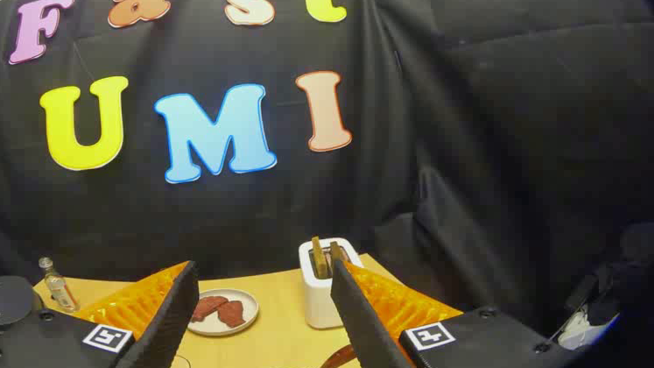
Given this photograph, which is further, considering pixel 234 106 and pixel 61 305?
pixel 234 106

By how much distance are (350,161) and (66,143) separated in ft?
3.147

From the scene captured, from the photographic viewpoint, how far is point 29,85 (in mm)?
459

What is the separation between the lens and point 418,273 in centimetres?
100.1

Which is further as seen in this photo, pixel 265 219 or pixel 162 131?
pixel 265 219

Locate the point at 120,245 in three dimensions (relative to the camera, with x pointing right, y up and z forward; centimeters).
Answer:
(-62.1, -24.7, 68.7)

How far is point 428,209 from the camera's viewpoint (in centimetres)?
96.7

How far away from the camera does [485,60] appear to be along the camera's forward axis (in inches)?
27.63

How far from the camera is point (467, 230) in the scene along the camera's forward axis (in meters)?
0.863

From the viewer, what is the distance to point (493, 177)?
78.3 centimetres

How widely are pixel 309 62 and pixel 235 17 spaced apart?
0.321 metres

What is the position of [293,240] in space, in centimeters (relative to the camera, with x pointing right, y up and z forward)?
(-10.5, -21.7, 92.9)

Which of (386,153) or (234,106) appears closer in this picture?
(234,106)

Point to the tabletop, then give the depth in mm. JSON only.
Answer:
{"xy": [235, 361], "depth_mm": 435}

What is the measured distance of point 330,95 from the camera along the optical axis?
936 mm

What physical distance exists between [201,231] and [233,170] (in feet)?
0.787

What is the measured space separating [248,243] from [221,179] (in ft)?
0.816

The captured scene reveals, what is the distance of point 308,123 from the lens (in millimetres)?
912
